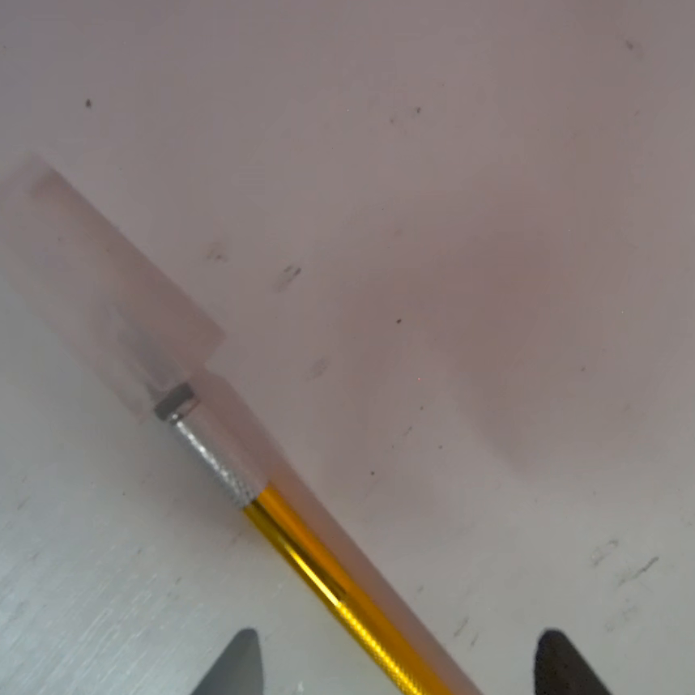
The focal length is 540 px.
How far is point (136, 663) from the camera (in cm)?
10.8
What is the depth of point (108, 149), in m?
0.097
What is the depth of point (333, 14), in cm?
10.4
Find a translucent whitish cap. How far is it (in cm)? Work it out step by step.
Location: (143, 336)
Edges: (49, 325), (132, 244)
Size in pixels = sqrt((132 - 49)^2 + (325 - 244)^2) = 116 px
Physical size: about 2.0 cm
Depth = focal length * physical size / size in pixels = 540 * 2.0 / 116 = 9.3 cm
